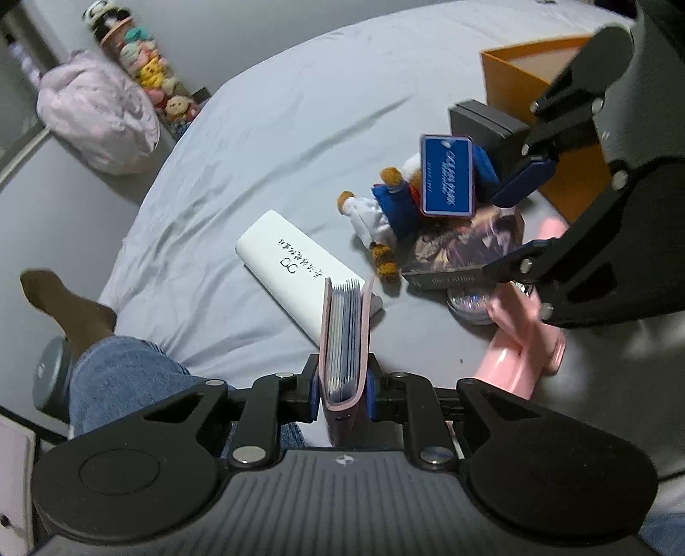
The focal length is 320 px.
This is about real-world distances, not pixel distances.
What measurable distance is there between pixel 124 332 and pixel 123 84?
168.0 centimetres

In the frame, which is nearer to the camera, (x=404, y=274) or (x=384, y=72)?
(x=404, y=274)

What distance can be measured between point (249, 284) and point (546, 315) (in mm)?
278

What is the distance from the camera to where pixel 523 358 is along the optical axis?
172 mm

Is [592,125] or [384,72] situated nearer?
[592,125]

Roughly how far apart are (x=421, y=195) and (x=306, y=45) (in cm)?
112.5

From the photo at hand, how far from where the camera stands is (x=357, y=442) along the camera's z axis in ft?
0.670

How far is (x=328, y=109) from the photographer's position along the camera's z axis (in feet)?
1.628

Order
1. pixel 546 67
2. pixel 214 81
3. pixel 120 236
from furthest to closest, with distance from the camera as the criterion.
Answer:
pixel 214 81
pixel 120 236
pixel 546 67

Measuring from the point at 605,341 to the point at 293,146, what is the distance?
1.542ft

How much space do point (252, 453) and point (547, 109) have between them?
0.659 feet

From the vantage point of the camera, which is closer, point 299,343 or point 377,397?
point 377,397

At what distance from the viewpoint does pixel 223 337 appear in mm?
300

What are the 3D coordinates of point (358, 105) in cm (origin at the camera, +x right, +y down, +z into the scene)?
(2.3, -29.5, 46.6)

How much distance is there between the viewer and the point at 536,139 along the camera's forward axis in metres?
0.138

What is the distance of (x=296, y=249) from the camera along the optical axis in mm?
285

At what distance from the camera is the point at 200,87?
1735 mm

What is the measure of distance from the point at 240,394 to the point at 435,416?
59mm

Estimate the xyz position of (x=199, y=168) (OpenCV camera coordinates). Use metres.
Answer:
(-0.292, -0.234, 0.567)

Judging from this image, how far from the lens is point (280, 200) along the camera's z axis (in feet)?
1.262

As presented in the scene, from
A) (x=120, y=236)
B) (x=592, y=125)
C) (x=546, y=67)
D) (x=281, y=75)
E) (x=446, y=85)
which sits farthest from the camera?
(x=120, y=236)

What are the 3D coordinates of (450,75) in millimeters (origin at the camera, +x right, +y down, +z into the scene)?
(182, -360, 440)

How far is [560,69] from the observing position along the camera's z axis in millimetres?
226
